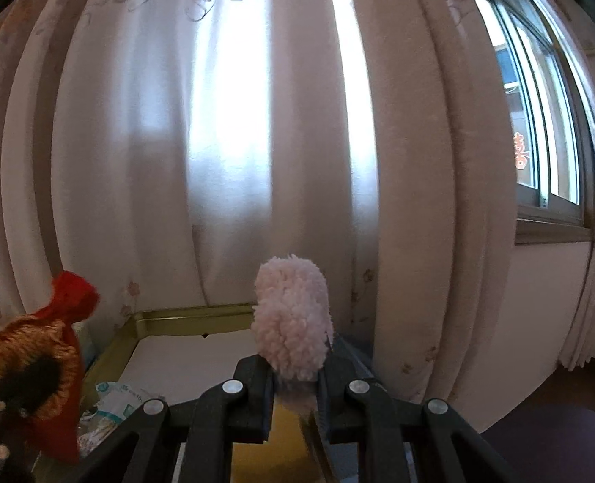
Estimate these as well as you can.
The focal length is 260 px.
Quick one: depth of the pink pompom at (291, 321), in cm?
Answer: Approximately 9.1 cm
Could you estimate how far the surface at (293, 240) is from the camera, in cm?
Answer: Approximately 29.5 cm
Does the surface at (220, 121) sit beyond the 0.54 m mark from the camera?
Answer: No
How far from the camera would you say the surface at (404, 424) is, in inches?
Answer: Approximately 2.3 in
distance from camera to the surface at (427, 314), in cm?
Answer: Approximately 20.8 cm
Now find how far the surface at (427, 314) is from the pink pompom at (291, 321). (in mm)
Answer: Approximately 172 mm
